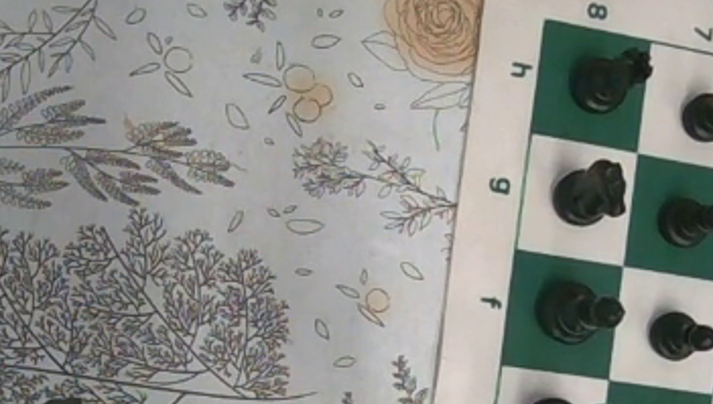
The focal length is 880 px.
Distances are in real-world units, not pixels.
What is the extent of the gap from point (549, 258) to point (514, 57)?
0.064 m

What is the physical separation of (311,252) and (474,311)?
0.177 feet

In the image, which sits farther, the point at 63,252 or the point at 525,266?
the point at 525,266

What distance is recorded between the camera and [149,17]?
0.882 feet

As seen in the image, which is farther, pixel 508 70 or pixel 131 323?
pixel 508 70

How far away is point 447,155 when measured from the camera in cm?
27.7

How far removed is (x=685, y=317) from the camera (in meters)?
0.276

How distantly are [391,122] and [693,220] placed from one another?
0.326 feet

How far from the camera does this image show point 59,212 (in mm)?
257

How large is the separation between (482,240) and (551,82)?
0.056 metres

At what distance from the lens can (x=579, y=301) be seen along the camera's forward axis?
0.267 m

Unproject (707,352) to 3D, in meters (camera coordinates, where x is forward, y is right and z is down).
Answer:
(0.281, 0.115, 0.049)

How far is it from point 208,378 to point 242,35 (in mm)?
104

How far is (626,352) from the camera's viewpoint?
27.7 cm

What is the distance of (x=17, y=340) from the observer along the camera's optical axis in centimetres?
25.0

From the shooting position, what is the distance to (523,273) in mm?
275

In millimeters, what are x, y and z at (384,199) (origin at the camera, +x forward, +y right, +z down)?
(272, 9, 0)

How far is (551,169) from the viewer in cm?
28.1

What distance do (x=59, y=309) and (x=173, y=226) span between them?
0.041 metres

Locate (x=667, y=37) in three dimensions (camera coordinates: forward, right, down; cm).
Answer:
(29.3, 10.1, -5.3)

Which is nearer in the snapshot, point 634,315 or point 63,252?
point 63,252
